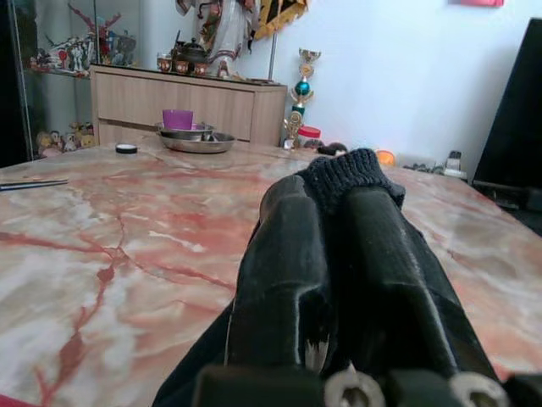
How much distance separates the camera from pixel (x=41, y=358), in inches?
8.8

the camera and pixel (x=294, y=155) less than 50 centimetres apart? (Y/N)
N

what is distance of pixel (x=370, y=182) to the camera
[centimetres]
7.8

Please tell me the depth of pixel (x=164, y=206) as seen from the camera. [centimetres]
48.9

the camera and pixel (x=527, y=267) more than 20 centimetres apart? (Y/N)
Y

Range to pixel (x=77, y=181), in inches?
21.2

